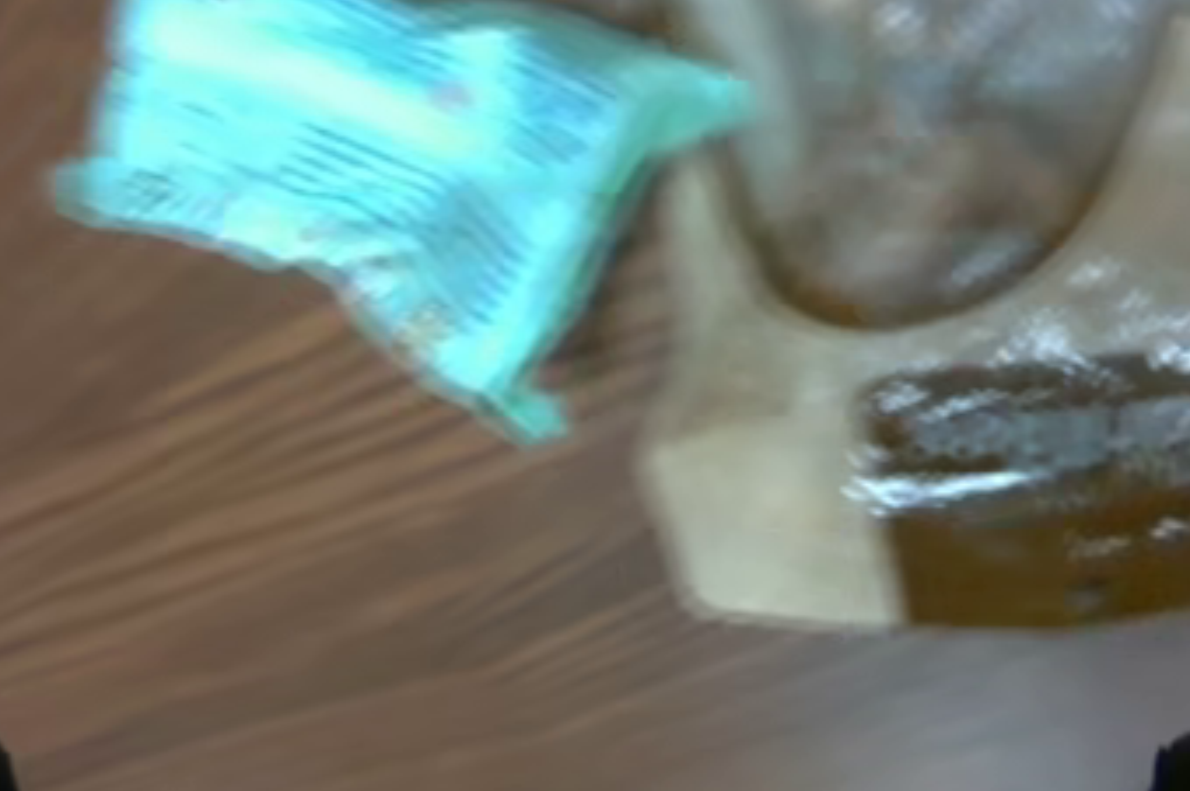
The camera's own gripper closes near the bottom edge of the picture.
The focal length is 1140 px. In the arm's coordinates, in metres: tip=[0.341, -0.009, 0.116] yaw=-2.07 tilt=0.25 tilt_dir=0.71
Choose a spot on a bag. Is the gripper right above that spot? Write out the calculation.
Bag: at (1132, 344)
Where the gripper would land: (766, 353)
Gap right in the picture ≈ 0.058 m
Gap up in the picture ≈ 0.009 m
Picture right, in the arm's axes = (cos(yaw), sin(yaw)) = (cos(-2.07), sin(-2.07)) = (-0.479, -0.878)
Picture up, in the arm's axes = (-sin(yaw), cos(yaw)) = (0.878, -0.479)
Move = gap right · picture right + gap up · picture up = 0.058 · (-0.479, -0.878) + 0.009 · (0.878, -0.479) = (-0.020, -0.055) m
New position = tip + move = (0.341, -0.009) + (-0.020, -0.055) = (0.321, -0.064) m
Length of the move = √((-0.020)² + (-0.055)²) = 0.059 m
Lined up (within 0.02 m)? 0.059 ≥ 0.02, so no
